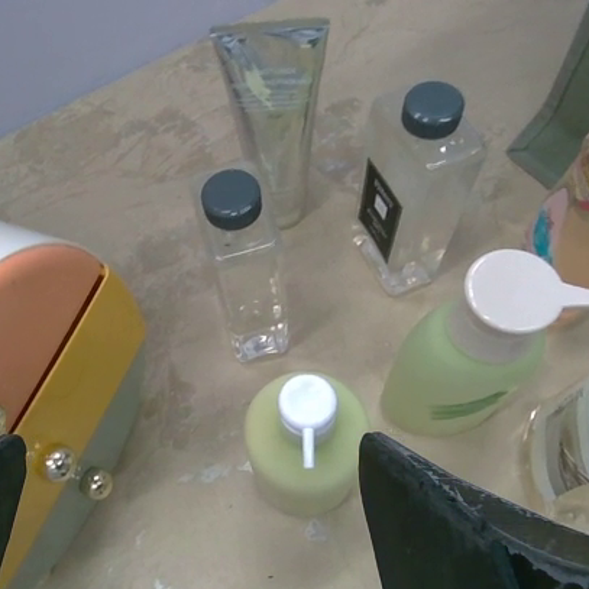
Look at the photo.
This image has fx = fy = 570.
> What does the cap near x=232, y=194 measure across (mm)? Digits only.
35
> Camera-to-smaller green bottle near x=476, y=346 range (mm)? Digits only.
303
